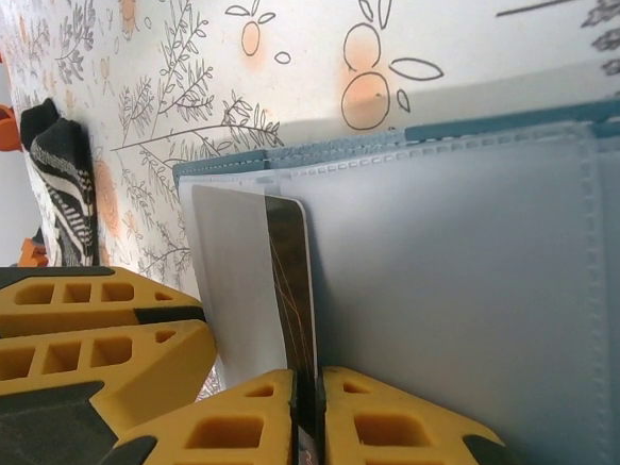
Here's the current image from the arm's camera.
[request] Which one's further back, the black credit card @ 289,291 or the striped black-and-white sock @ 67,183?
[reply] striped black-and-white sock
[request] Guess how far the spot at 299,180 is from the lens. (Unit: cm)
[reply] 9.6
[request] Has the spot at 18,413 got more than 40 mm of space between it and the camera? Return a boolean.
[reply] True
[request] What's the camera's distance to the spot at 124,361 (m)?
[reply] 0.120
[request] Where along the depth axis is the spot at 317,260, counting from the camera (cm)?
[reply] 9.6
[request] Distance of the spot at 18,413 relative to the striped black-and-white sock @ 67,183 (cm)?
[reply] 23.4
